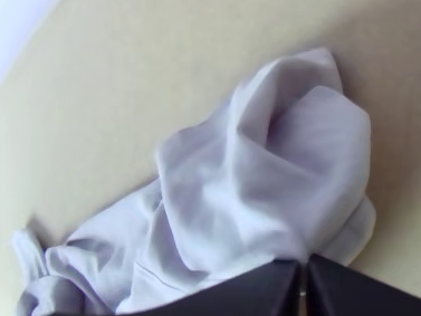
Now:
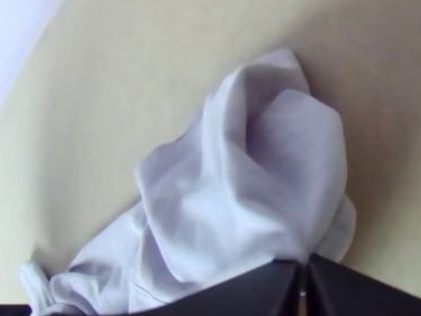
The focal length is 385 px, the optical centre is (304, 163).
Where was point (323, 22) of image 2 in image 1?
[362, 25]
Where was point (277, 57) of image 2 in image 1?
[315, 54]
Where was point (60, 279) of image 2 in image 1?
[57, 252]
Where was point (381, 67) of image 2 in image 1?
[417, 77]
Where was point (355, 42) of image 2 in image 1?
[394, 49]
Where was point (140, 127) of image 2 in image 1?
[158, 107]
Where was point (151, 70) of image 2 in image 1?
[176, 50]
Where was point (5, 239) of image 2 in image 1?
[0, 204]
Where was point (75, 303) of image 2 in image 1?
[71, 278]
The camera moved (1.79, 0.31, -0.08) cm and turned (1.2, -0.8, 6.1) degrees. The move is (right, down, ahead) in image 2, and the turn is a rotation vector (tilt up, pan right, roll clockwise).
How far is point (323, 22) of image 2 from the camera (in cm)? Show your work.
Match in image 1: (362, 25)
Lens distortion: too large to triangulate
Depth by eye ≈ 22.1 cm
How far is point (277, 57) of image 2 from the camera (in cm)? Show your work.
Match in image 1: (315, 54)
Lens distortion: small
With the camera's turn undone = (315, 54) rotated by (-1.2, 0.8, -6.1) degrees = (309, 62)
Shift in x = 309 - 277 = 32 px
Pixels from centre = 309 - 304 = 5 px
Depth = (focal length · move right - pixels from centre · move ahead) / shift = (385 · 1.79 - 5 · (-0.08)) / 32 = (689.15 - (-0.4)) / 32 = 689.55 / 32 = 21.5 cm
